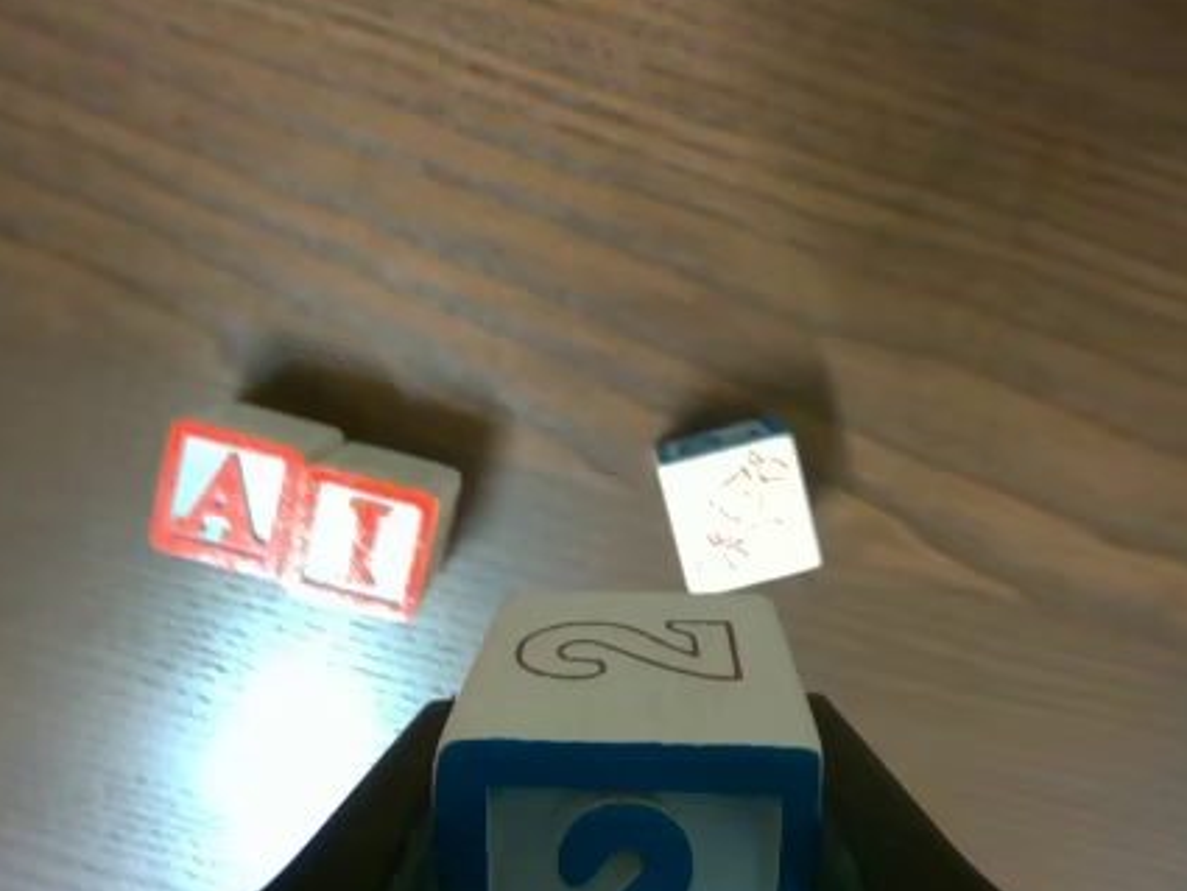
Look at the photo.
To set a cup down as far from the red-marked block at (230,484) as possible, which side of the image should it go on, right or left? -> right
Nudging the red-marked block at (230,484) so it sits nearer the image's vertical centre line means moving it which way, left or right? -> right
